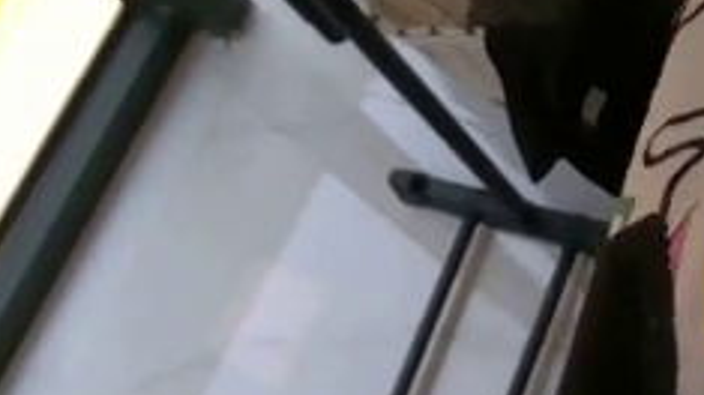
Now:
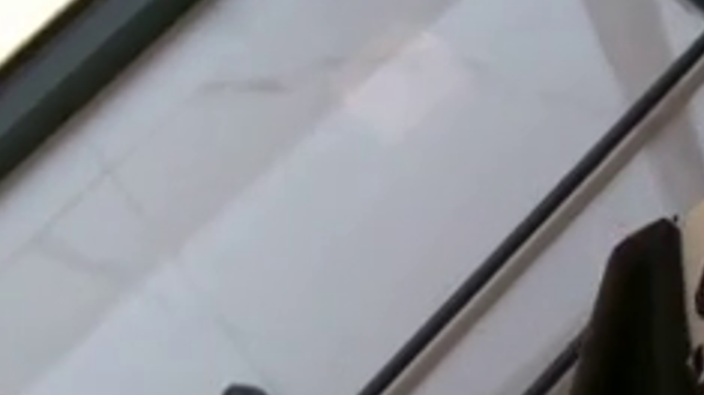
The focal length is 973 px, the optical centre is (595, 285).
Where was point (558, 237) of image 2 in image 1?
out of view
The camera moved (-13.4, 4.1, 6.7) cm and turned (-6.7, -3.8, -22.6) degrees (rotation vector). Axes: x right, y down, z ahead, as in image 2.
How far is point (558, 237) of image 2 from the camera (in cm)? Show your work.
Match in image 1: out of view, so can't triangulate
Depth by eye ≈ 97.8 cm
